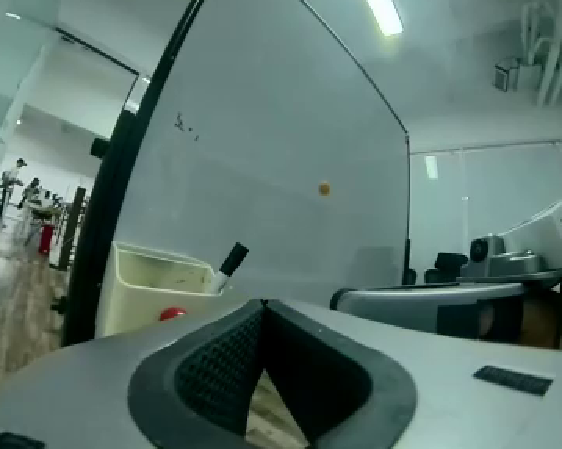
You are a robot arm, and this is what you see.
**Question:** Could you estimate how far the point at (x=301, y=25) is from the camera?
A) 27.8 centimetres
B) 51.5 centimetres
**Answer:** B) 51.5 centimetres

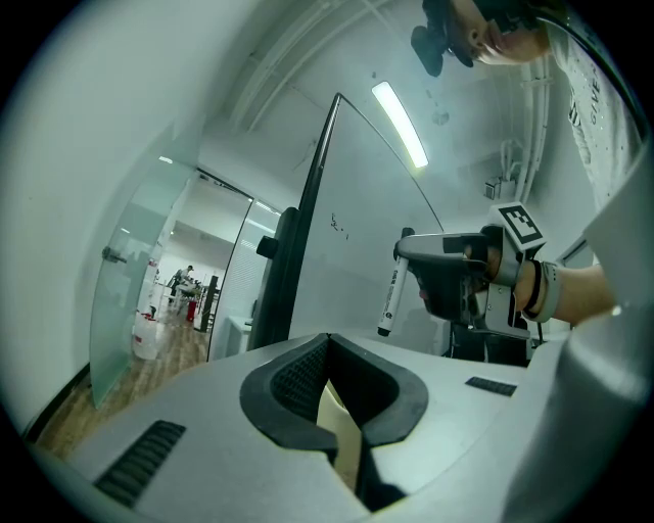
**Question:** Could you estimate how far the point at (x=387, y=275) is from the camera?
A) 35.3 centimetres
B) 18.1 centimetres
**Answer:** A) 35.3 centimetres

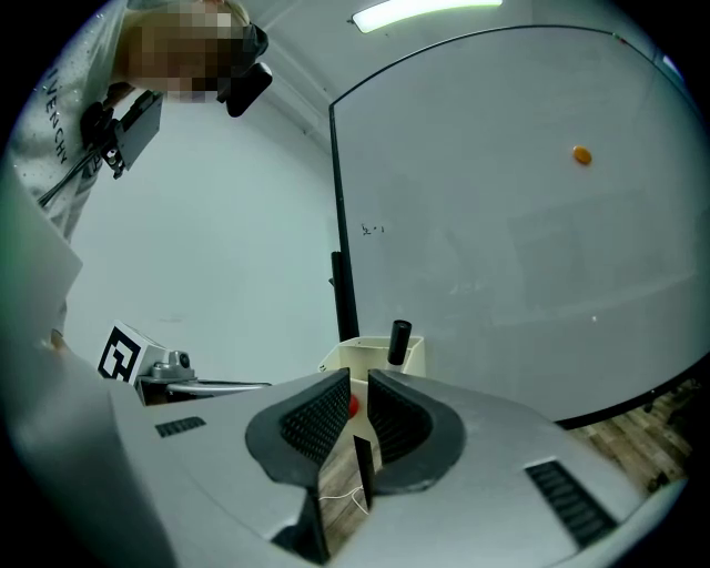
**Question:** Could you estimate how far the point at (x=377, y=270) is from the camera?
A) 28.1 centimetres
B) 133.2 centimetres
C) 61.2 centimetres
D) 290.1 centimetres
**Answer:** A) 28.1 centimetres

